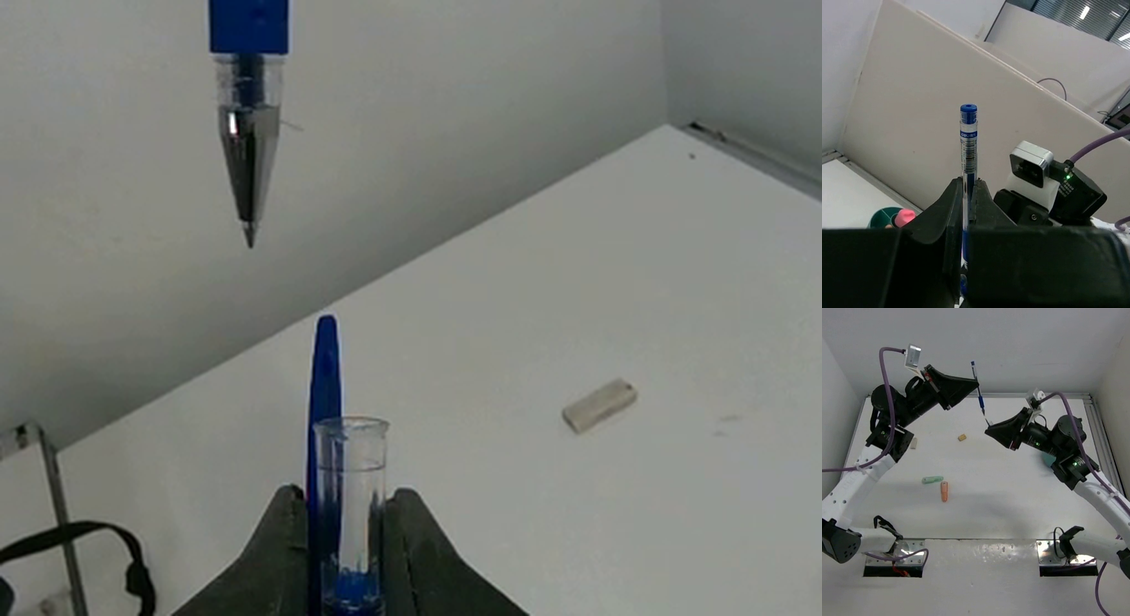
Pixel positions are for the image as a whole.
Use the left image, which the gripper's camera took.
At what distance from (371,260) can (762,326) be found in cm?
42.4

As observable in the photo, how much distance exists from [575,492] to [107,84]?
0.52 m

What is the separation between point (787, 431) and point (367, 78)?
19.69 inches

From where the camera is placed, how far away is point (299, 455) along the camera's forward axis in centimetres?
70.8

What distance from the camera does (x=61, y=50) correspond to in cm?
72.6

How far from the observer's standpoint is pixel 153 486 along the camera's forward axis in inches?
28.58

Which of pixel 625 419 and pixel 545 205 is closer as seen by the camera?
pixel 625 419

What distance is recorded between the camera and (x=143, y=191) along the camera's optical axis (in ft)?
2.66

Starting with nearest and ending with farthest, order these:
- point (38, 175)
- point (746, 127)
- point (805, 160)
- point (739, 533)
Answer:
point (739, 533) → point (38, 175) → point (805, 160) → point (746, 127)

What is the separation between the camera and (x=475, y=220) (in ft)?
3.27

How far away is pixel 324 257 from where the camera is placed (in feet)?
3.06

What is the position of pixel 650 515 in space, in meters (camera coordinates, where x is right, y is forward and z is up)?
(0.159, 0.580, -0.139)

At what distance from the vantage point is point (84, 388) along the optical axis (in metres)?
0.88

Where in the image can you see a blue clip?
[326, 373]

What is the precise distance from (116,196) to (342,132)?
0.746ft

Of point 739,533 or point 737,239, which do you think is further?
point 737,239

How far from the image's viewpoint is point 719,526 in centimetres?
55.9

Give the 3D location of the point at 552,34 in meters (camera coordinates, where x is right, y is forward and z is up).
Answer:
(0.145, 0.931, 0.280)
